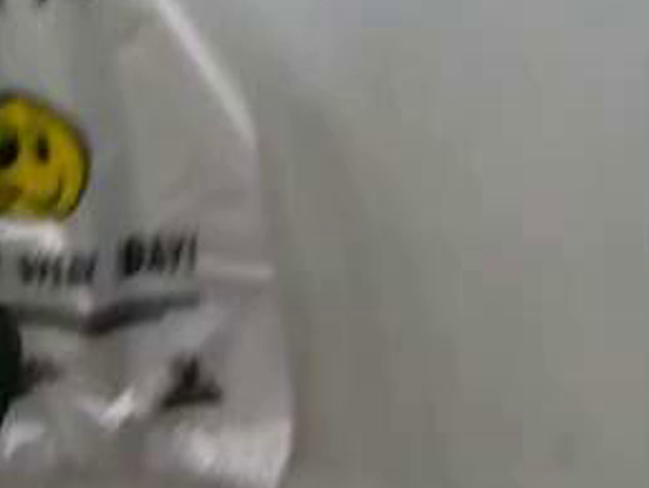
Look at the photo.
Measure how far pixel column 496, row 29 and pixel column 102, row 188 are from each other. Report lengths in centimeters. 24.2 cm
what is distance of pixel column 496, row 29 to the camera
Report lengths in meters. 0.492 m
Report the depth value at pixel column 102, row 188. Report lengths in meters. 0.484 m
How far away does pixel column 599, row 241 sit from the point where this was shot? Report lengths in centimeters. 52.9 cm
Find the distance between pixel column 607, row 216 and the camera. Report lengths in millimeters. 524 mm
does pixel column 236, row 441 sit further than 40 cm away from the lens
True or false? true
